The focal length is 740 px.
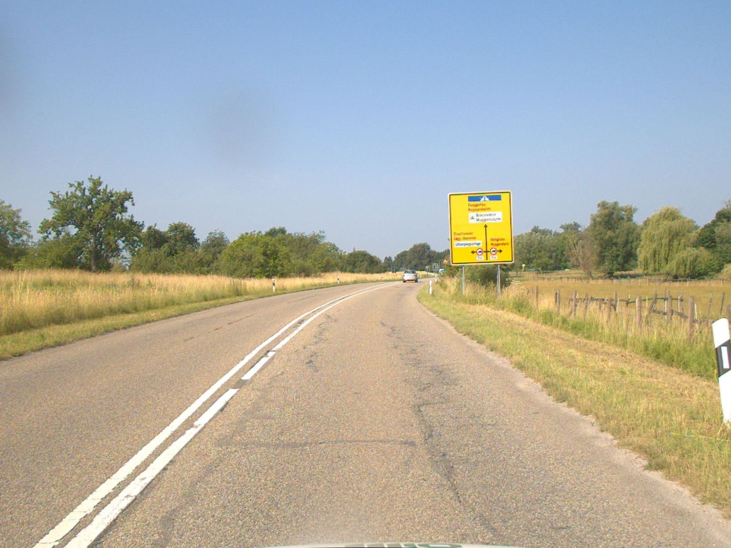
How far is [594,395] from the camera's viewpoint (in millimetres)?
8239

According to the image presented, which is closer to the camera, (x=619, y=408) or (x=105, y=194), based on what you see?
(x=619, y=408)

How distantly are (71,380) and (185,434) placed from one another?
404 centimetres

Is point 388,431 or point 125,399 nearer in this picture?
point 388,431

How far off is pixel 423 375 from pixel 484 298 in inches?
953

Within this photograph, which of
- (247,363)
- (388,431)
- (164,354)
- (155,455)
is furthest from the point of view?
(164,354)

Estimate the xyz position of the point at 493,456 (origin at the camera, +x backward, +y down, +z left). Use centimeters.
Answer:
(-617, 145, -107)

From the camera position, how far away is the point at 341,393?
9.04m

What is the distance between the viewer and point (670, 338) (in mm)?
16084

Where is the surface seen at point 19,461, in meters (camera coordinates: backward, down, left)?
(-5.89, 1.43, 2.77)

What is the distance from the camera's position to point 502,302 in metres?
33.0

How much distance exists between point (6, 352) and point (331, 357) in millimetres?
5644

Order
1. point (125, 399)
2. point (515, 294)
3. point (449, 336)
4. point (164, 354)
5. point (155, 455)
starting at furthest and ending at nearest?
point (515, 294) → point (449, 336) → point (164, 354) → point (125, 399) → point (155, 455)

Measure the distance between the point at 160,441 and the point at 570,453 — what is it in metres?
3.56

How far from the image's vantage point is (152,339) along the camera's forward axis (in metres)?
16.1

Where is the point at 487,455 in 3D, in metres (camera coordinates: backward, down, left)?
(-6.17, 1.45, -1.02)

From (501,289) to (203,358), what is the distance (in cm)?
2875

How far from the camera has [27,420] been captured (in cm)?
749

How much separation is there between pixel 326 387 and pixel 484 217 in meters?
28.0

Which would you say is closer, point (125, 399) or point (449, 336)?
point (125, 399)

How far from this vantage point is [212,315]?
82.0ft

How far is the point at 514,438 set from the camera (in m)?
6.75

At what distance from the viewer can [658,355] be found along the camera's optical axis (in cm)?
1620
